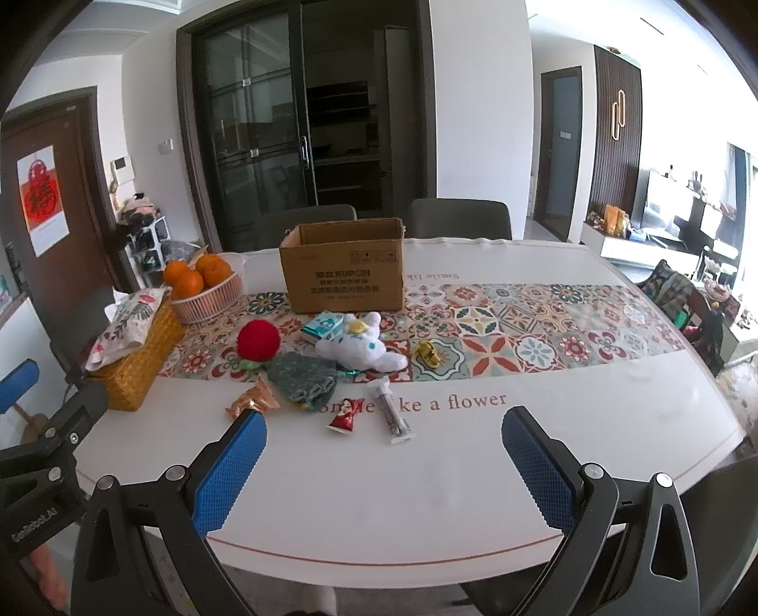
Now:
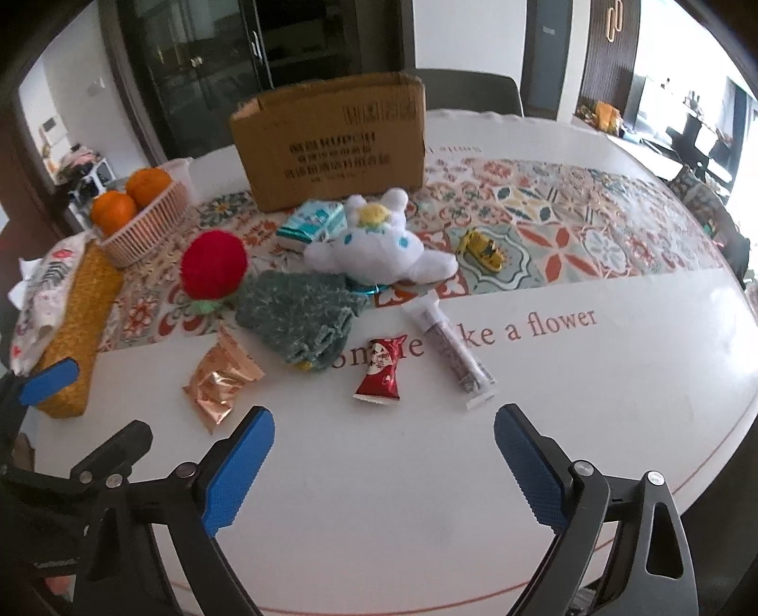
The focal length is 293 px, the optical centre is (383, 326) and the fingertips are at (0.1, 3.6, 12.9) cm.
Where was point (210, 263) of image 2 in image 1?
[257, 340]
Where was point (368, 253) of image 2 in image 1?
[350, 350]
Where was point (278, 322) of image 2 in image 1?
[292, 381]
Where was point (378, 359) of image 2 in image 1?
[344, 408]
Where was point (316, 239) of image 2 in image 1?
[324, 337]
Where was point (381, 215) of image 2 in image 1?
[361, 328]
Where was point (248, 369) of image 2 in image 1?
[270, 401]
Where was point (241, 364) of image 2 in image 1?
[267, 398]
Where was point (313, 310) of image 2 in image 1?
[313, 377]
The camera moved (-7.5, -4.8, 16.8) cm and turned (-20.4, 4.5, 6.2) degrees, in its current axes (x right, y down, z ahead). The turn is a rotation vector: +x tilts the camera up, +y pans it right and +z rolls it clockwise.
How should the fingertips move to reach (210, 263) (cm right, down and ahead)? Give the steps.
Match in image 1: (257, 340)
Lens distortion: too large to triangulate
Estimated depth: about 24.3 cm
Right of the camera: about -16.8 cm
Down from the camera: about -6.1 cm
From the fingertips = (right, down, depth) - fingertips = (-16.8, -6.1, 24.3) - (0.1, 3.6, 12.9) = (-16.9, -9.7, 11.4) cm
Is that point where the fingertips would close? no
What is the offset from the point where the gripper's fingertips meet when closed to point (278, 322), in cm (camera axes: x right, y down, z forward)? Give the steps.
Match in image 1: (292, 381)
Lens distortion: too large to triangulate
Estimated depth: about 24.4 cm
Right of the camera: about -9.2 cm
Down from the camera: about -0.3 cm
From the fingertips = (right, down, depth) - fingertips = (-9.2, -0.3, 24.4) - (0.1, 3.6, 12.9) = (-9.3, -3.9, 11.5) cm
Is that point where the fingertips would close? no
